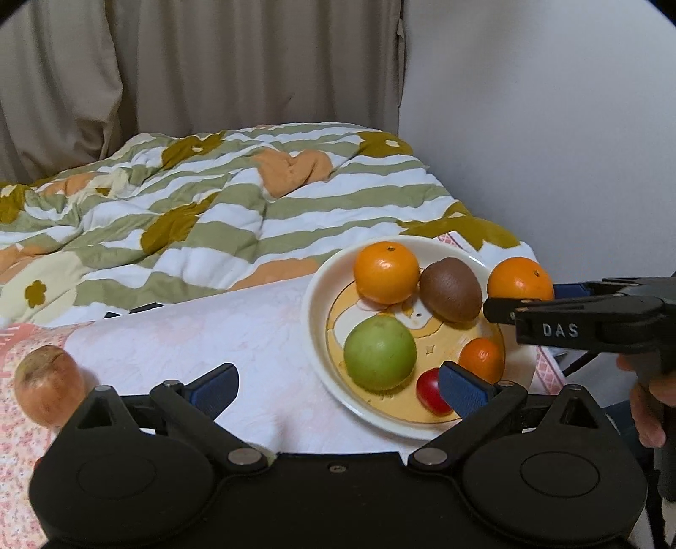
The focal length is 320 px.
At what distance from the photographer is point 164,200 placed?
27.42 inches

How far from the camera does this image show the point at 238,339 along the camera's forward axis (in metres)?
0.257

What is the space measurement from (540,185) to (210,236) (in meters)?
0.753

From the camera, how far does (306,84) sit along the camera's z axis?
3.531 ft

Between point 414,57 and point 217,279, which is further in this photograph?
point 414,57

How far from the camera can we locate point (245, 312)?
0.277 m

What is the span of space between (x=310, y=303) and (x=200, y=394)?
145 millimetres

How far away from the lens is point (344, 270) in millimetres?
285

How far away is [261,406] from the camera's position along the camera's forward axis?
0.221 metres

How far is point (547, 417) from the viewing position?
0.070m

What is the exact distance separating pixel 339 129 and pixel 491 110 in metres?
0.539

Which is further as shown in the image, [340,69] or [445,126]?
[340,69]

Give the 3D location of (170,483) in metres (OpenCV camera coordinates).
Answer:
(-0.033, 0.037, 0.047)

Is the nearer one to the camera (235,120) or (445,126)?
(445,126)

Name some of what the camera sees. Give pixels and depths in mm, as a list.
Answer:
- plate (315, 312): 250 mm
- green apple (380, 353): 206 mm

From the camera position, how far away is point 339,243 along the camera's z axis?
568mm

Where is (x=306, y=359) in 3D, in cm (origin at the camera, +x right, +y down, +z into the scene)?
(-2.6, 5.2, 25.0)

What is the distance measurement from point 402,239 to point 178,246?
0.430 m
